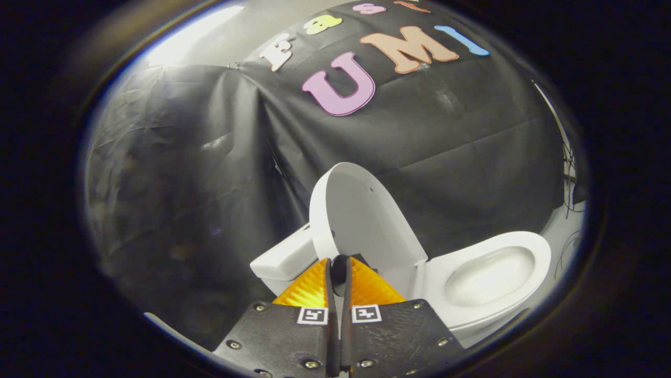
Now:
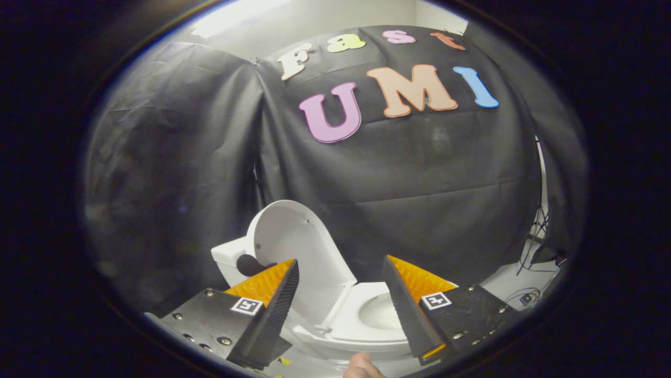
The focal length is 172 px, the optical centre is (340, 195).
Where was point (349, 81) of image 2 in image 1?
[346, 52]
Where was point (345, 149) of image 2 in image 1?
[368, 116]
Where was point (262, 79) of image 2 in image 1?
[251, 78]
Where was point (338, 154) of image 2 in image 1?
[362, 123]
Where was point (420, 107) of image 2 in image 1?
[427, 60]
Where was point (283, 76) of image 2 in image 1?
[273, 68]
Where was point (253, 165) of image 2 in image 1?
[273, 160]
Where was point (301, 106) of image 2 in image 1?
[304, 87]
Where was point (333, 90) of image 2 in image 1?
[333, 63]
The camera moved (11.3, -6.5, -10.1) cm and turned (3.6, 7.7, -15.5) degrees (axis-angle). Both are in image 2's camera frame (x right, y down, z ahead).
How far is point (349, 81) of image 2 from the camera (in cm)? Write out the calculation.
Same point in image 1: (346, 52)
Lens distortion: too large to triangulate
Depth ~ 76.3 cm
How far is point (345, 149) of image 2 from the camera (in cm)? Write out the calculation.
Same point in image 1: (368, 116)
Lens distortion: too large to triangulate
Depth ~ 84.8 cm
